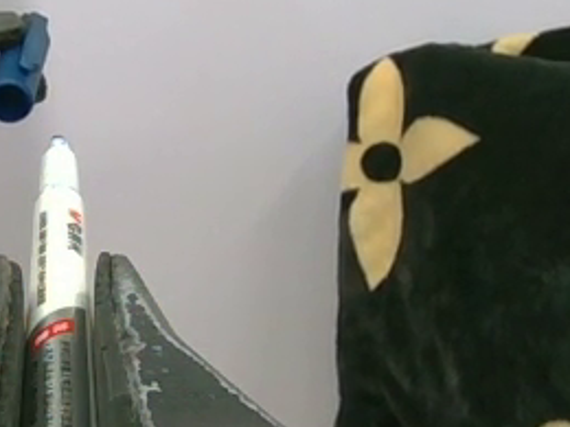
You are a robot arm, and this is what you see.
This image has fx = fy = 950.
Q: Could you estimate how much farther the spot at 283,9 is from the camera than the spot at 562,344?
A: about 0.258 m
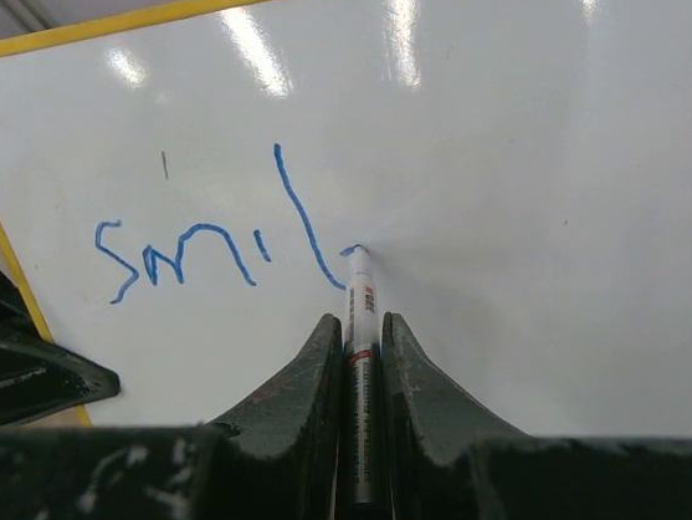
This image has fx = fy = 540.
Q: Could you estimate how much farther the spot at 66,263 is from the camera than the spot at 331,138?
A: about 0.064 m
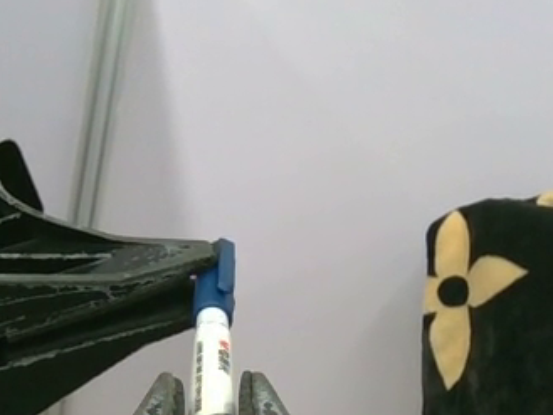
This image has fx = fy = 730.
Q: Could you estimate how much farther the spot at 286,294 is from the camera than the spot at 516,254?
A: about 0.226 m
